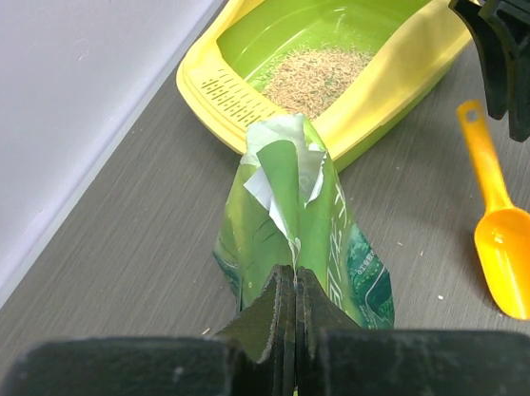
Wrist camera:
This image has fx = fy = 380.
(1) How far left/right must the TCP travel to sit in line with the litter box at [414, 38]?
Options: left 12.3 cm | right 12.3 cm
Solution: right 12.3 cm
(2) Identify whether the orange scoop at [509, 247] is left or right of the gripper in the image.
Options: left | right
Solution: right
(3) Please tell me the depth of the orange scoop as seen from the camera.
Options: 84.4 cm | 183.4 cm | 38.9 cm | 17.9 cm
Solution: 38.9 cm
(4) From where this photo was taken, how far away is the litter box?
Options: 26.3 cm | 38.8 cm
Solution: 38.8 cm
